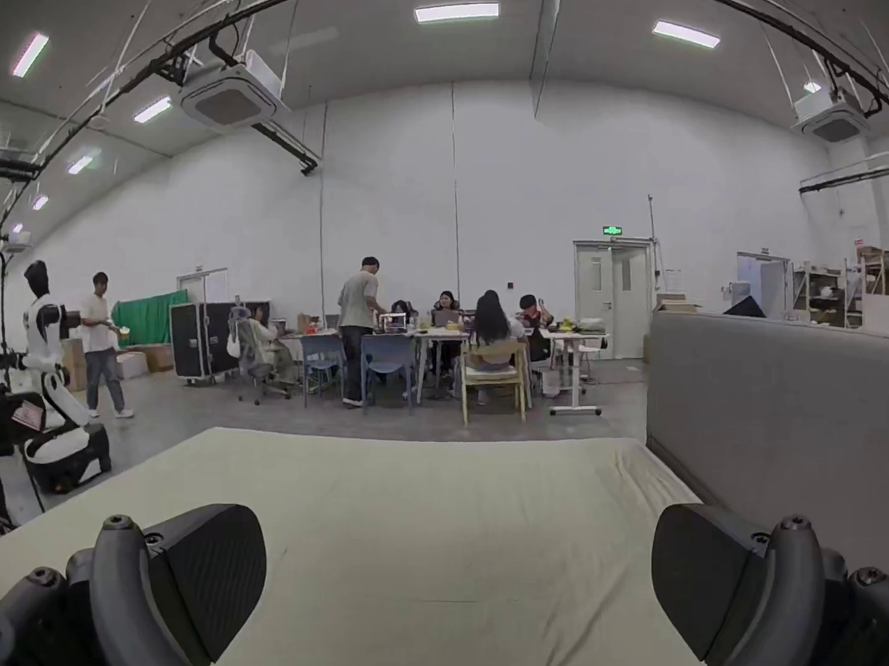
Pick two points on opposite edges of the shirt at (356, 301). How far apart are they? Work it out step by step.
Actual size ~ 61.4 cm
Endpoints: (354, 326), (359, 272)
Size in the image = sqrt((359 - 354)**2 + (326 - 272)**2) = 54 px
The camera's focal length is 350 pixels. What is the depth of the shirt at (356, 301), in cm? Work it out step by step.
Distance from the camera = focal length * actual size / size in the image = 350 * 61.4 / 54 = 398.0 cm
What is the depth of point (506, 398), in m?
3.90
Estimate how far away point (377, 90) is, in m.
5.65
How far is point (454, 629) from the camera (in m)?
0.48
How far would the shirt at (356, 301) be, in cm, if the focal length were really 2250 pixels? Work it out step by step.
Distance from the camera = focal length * actual size / size in the image = 2250 * 61.4 / 54 = 2558.3 cm
